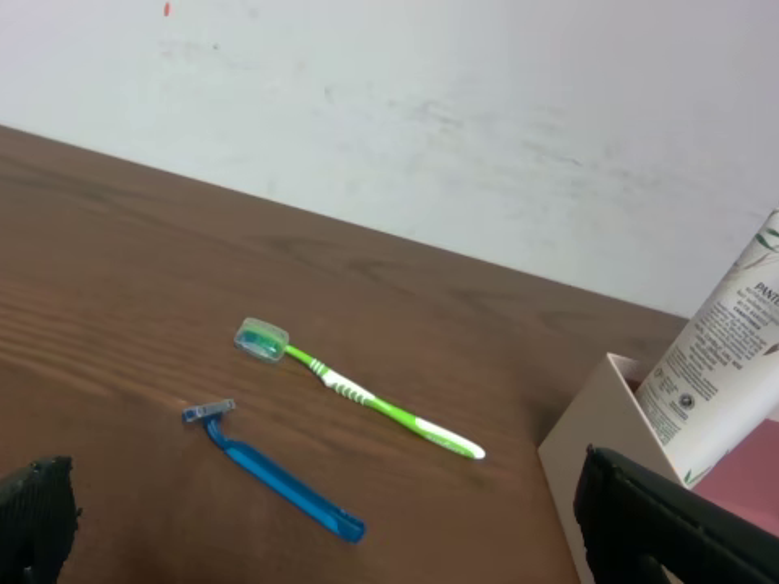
Input: What planar move lines the claw up with the blue razor at (328, 513), no forward motion?
Output: right: 0.8 cm, down: 15.4 cm
Input: how far is the green toothbrush at (263, 339) off the gripper centerline, left or right?
Output: left: 3.6 cm
Input: How far must the jaws travel forward to reach the level of the blue razor at (328, 513)?
Output: 12.7 cm
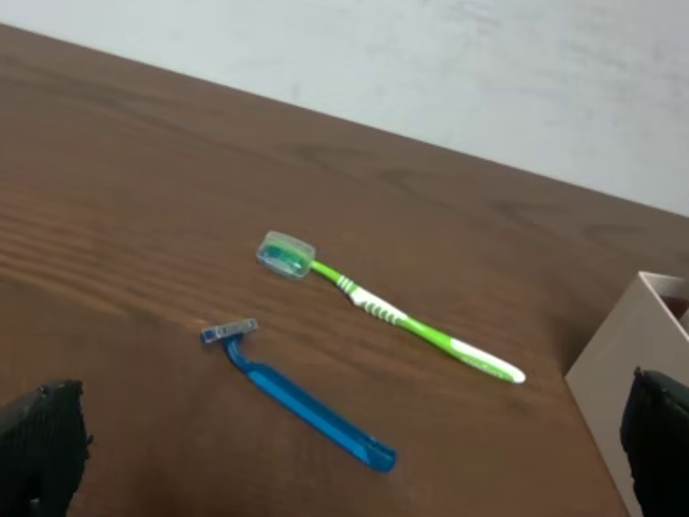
Input: how far is the toothbrush at (287, 255) off the gripper centerline, left or right?
Output: left: 3.6 cm
Input: How far must the jaws travel forward to reach the level of the toothbrush at (287, 255)?
Output: 25.2 cm
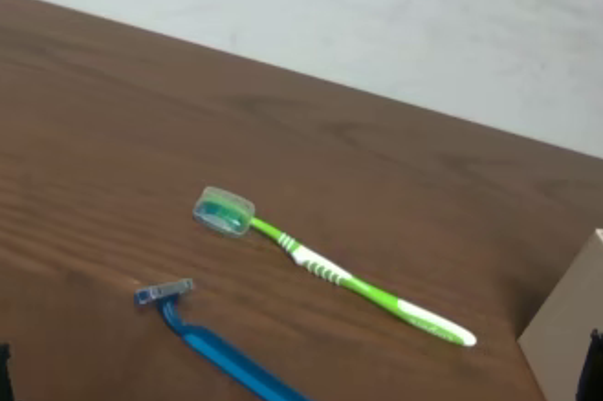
Input: how far is the toothbrush at (226, 211) off the gripper centerline, left or right?
Output: left: 3.6 cm
Input: How far must the jaws travel forward to reach the level of the toothbrush at (226, 211)?
Output: 25.2 cm
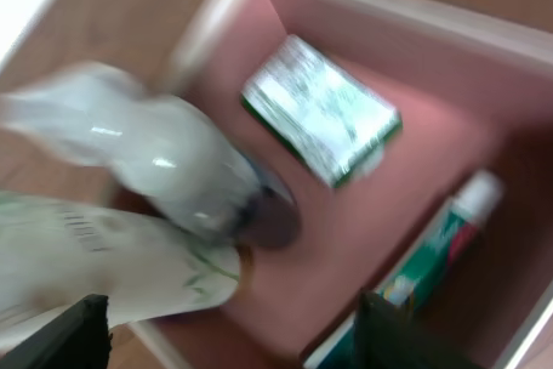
Input: how far is the white bottle at (86, 112) off the gripper centerline, left or right?
Output: left: 4.5 cm
Input: How far must the jaws travel forward to reach the level of the white bottle at (86, 112)?
Output: 5.6 cm
